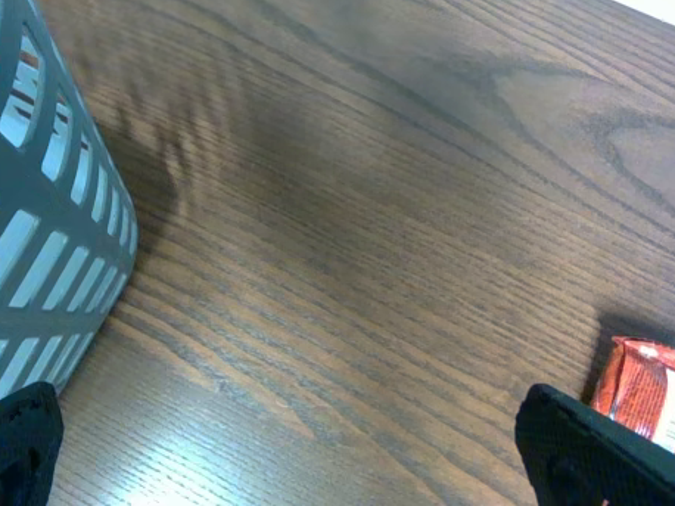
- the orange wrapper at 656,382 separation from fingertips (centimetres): 24.5
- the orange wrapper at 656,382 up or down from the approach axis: down
